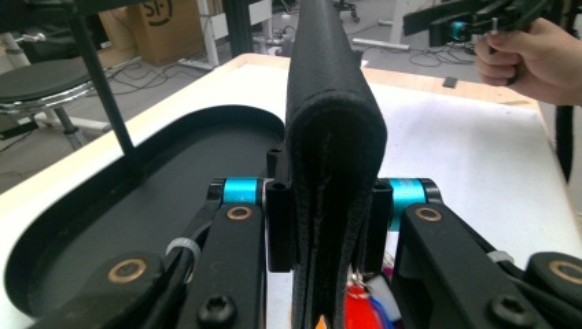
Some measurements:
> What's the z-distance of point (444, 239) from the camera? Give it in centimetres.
6.4 cm
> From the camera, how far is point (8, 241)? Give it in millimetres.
277 mm
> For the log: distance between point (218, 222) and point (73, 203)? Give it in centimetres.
28.3 cm
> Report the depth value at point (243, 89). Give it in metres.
0.514 m
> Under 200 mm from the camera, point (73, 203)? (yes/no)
no
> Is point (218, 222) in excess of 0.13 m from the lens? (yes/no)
no
